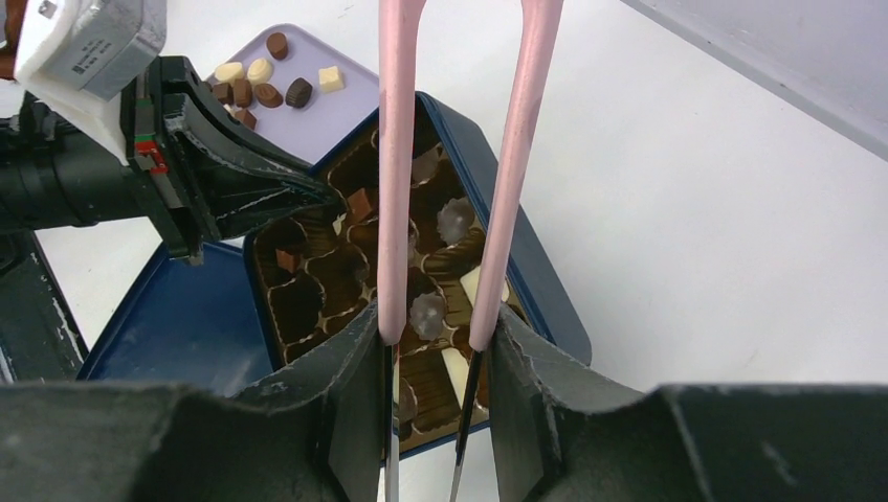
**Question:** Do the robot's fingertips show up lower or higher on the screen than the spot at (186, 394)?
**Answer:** In the image, the robot's fingertips appear higher than the spot at (186, 394).

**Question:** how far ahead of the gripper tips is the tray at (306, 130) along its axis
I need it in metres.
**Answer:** About 0.354 m.

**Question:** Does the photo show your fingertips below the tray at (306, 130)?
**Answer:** Yes.

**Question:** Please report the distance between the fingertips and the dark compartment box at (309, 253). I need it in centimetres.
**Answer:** 18.3 cm away.

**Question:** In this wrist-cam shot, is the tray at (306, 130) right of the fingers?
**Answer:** No.

